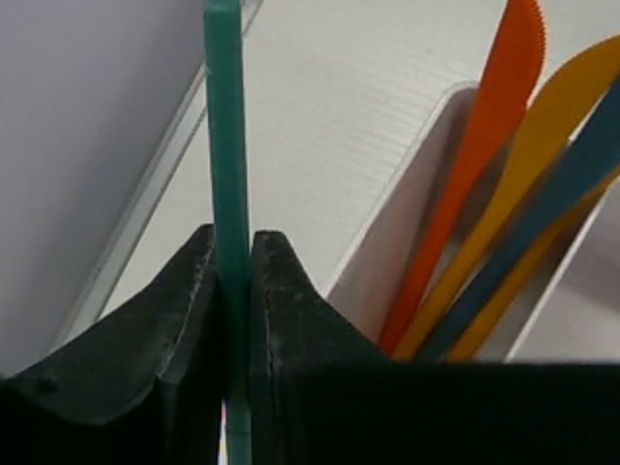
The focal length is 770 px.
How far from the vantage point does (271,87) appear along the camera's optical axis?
364 millimetres

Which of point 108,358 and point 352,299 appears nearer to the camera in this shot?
point 108,358

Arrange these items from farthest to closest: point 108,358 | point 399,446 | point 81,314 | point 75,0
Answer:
point 81,314 > point 75,0 > point 108,358 > point 399,446

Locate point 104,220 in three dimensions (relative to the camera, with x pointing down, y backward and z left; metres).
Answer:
(-0.006, -0.401, 0.108)

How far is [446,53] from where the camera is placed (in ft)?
1.137

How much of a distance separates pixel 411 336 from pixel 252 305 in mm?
185

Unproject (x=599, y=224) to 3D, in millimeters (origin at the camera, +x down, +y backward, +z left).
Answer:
(-3, -262, -96)

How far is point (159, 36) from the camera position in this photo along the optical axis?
14.67 inches

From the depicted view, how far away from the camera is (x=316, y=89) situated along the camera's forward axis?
1.178 ft

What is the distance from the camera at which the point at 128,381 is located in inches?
3.08

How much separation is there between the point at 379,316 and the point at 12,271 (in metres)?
0.179

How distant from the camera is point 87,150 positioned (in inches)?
14.29

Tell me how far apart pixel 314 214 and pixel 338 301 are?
0.135m

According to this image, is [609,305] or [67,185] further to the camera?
[67,185]

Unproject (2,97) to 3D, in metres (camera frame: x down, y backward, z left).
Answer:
(-0.054, -0.297, 0.123)

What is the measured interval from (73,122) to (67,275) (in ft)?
0.290

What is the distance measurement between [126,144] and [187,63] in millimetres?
57

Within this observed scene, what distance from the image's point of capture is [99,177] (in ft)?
1.249

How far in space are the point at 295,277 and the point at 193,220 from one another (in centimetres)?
25.5

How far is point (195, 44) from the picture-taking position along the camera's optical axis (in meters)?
0.406

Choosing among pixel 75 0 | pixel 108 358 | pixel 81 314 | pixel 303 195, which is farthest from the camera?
pixel 81 314

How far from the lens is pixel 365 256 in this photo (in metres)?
0.217
